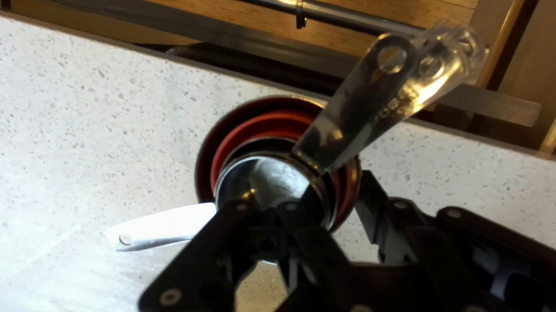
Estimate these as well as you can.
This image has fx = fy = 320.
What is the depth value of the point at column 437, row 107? That's 25.2 centimetres.
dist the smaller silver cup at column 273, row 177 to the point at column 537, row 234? They're about 21.8 centimetres apart.
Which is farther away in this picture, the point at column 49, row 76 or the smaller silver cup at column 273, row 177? The point at column 49, row 76 is further.
